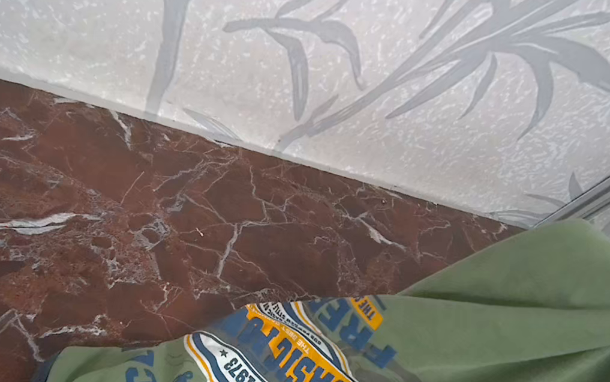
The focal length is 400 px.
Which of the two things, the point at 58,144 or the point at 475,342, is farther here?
the point at 58,144

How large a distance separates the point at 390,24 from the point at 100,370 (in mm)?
497

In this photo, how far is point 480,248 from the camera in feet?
2.468

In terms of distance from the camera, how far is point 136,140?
19.30 inches

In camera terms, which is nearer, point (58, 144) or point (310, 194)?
point (58, 144)

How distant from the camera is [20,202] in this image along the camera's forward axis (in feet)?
1.172

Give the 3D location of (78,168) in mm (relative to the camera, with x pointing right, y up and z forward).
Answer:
(-254, 25, 418)

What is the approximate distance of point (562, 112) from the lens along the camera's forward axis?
73.5 cm

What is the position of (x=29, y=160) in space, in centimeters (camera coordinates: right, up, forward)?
(-29.6, 3.3, 39.1)

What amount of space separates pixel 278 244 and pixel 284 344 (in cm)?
23.2

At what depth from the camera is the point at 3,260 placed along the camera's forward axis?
1.033ft

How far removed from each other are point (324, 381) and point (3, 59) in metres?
0.513

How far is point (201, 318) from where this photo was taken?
1.277ft

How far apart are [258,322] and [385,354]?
0.089 metres

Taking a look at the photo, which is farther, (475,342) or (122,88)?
(122,88)

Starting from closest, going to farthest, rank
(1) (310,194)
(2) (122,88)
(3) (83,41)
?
(3) (83,41) < (2) (122,88) < (1) (310,194)

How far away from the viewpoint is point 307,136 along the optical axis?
655mm

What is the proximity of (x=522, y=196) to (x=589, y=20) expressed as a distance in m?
0.328

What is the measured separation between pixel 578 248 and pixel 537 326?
0.163ft

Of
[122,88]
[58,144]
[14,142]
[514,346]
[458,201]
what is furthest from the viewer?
[458,201]

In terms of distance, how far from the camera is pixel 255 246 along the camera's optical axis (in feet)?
1.605

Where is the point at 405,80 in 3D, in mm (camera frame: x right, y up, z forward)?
(130, 139, 627)

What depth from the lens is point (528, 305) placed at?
0.267 meters
